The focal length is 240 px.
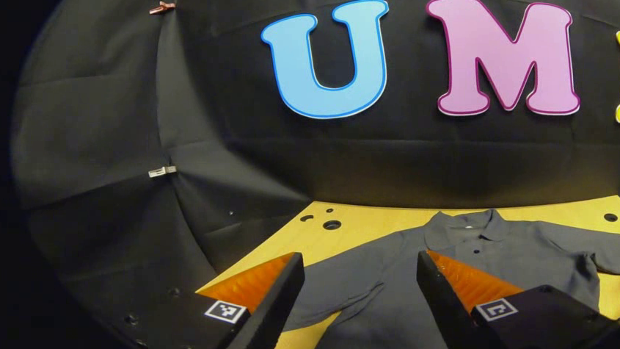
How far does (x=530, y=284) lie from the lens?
9.40 inches

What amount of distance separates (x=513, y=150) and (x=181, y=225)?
1034mm

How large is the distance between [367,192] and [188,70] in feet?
2.600

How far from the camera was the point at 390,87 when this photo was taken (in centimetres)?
46.4

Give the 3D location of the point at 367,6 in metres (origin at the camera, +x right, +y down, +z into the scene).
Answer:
(0.106, -0.420, 0.383)

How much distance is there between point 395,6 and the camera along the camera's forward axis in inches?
14.06

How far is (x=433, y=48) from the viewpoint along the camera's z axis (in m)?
0.372

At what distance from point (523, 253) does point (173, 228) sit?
100.8 centimetres

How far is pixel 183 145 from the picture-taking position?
2.449 feet

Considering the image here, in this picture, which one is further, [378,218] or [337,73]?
[378,218]

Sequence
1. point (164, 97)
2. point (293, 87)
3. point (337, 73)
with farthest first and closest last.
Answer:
point (164, 97)
point (293, 87)
point (337, 73)

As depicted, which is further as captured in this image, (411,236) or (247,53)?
(247,53)

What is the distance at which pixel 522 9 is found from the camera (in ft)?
0.678

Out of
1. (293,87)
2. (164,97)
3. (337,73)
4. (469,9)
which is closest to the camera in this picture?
(469,9)

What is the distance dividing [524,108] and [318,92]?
0.494m

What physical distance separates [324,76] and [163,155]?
24.34 inches

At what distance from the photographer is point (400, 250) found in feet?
1.558

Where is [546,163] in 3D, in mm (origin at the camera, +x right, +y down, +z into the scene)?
(576, -11, 362)

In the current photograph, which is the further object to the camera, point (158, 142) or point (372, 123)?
point (158, 142)

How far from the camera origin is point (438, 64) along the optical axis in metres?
0.386

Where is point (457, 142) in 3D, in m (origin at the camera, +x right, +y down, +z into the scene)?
(0.339, -0.078, 0.462)

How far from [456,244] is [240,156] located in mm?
722

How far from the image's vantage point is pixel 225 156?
0.799 meters
